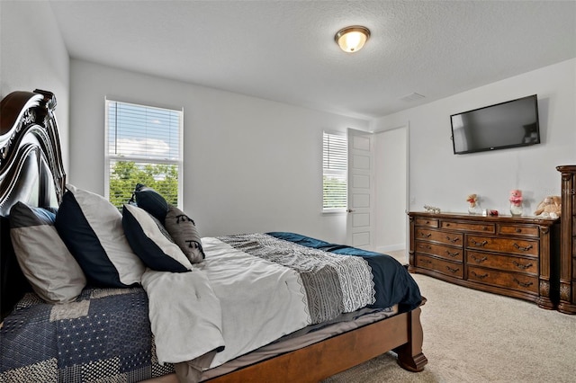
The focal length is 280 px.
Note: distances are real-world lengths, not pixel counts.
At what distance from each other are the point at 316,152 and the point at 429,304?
2.85m

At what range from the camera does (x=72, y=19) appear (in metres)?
2.38

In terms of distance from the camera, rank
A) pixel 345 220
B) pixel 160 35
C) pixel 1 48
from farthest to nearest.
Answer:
pixel 345 220 > pixel 160 35 > pixel 1 48

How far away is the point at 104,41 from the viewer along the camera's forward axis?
2711mm

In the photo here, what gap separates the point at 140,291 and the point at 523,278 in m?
3.78

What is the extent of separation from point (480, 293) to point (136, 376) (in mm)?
3700

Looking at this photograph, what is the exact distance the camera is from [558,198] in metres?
3.09

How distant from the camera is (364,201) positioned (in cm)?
521

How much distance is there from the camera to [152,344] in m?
1.10

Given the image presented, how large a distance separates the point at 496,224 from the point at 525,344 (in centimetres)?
153

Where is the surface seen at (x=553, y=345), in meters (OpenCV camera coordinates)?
(2.06, 1.20, 2.16)

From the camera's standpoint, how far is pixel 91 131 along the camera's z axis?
3150 millimetres

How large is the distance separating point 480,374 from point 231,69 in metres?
3.59

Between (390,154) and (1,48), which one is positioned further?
(390,154)

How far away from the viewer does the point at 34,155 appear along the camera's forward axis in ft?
5.18

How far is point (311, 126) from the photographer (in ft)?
15.8

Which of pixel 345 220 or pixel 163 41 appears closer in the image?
pixel 163 41

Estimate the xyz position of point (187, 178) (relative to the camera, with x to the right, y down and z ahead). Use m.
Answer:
(-1.32, -0.17, 3.65)

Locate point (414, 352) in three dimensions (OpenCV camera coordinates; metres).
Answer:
(0.84, 1.08, 1.85)

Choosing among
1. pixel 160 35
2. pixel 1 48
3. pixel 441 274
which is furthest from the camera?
pixel 441 274

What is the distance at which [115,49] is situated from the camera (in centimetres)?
286

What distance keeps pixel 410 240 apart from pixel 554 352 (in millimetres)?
2277

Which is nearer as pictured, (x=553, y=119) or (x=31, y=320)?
(x=31, y=320)
